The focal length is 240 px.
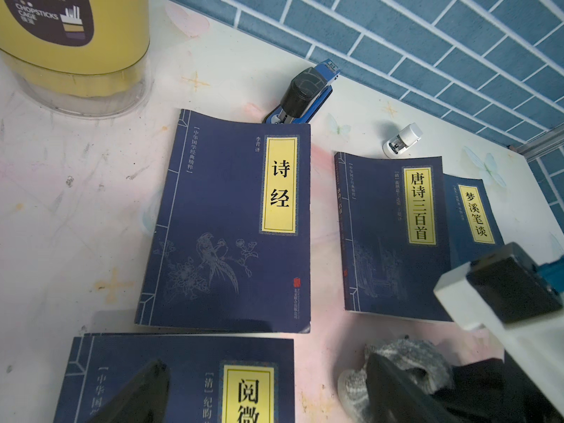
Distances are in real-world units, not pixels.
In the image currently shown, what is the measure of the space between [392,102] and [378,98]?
0.033 m

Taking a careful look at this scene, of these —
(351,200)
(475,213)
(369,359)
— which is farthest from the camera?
(475,213)

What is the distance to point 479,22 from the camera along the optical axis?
0.381 m

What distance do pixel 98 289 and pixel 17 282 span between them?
44mm

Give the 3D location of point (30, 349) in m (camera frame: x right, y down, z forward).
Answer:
(-0.151, 0.077, 0.128)

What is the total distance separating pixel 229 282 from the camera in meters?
0.181

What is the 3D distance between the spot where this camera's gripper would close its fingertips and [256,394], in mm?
58

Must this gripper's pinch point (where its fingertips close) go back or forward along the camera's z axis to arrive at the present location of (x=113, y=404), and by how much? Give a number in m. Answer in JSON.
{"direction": "back", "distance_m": 0.030}

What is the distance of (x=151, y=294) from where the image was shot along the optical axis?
0.157 meters

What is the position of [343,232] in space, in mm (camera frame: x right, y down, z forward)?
(66, 22, 259)

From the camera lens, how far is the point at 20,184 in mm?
158

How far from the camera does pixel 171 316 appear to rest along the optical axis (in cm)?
15.7

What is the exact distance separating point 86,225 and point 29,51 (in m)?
0.105

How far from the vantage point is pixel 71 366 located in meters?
0.121

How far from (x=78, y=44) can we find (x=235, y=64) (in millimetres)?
184

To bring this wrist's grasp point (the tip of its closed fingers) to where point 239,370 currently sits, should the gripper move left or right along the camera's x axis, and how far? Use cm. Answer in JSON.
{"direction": "left", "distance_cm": 1.9}

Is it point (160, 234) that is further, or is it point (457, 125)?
point (457, 125)

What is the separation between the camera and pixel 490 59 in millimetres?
428

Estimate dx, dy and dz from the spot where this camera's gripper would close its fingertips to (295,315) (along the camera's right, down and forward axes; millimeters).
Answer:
(16, 22, 93)

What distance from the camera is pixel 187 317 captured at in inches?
6.36

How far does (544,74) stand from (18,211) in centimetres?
74.8

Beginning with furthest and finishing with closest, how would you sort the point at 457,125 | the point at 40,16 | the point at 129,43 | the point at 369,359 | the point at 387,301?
the point at 457,125 > the point at 387,301 > the point at 129,43 > the point at 40,16 > the point at 369,359

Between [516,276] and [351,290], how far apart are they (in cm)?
12.5

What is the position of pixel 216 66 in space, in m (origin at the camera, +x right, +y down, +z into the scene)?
(-0.078, -0.159, 0.285)

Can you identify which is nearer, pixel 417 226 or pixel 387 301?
pixel 387 301

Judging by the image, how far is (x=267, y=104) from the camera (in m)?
0.296

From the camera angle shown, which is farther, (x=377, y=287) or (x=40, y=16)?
(x=377, y=287)
